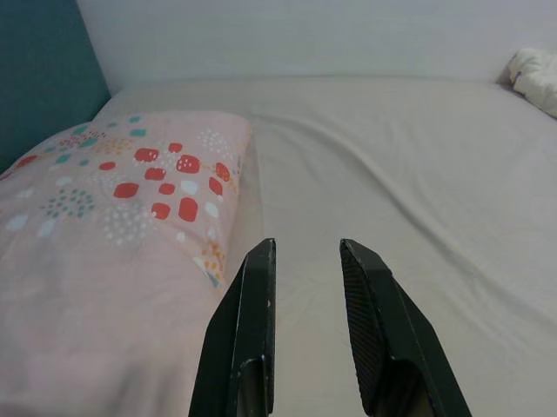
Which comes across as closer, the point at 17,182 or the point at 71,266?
the point at 71,266

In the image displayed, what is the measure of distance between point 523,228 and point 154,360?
21.23 inches

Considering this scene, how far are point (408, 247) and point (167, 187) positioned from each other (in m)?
0.338

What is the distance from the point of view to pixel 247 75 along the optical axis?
89.1 cm

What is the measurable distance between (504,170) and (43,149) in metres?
0.770

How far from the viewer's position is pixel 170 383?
0.974ft

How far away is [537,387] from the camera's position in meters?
0.367

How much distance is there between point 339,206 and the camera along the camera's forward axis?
566 mm

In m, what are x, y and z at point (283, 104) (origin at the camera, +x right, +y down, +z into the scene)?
(0.019, -0.228, 0.799)

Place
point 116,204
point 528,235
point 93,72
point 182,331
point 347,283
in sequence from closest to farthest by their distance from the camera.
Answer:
point 347,283, point 182,331, point 116,204, point 528,235, point 93,72

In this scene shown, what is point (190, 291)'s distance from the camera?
1.178ft

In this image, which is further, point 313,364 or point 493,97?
point 493,97

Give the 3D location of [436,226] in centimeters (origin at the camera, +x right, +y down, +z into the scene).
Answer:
(24.2, 3.2, 52.6)

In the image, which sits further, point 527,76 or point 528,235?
point 527,76

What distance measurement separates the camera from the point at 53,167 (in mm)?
458

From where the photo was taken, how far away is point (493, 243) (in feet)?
1.648

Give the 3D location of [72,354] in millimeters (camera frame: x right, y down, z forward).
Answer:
(-165, 122, 288)

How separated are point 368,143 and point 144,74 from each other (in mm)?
574

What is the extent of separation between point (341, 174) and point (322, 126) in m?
0.157

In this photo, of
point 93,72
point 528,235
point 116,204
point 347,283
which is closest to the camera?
point 347,283

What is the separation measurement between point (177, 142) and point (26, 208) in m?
0.210

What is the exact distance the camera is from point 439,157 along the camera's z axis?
0.662 metres

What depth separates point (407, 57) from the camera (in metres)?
0.885
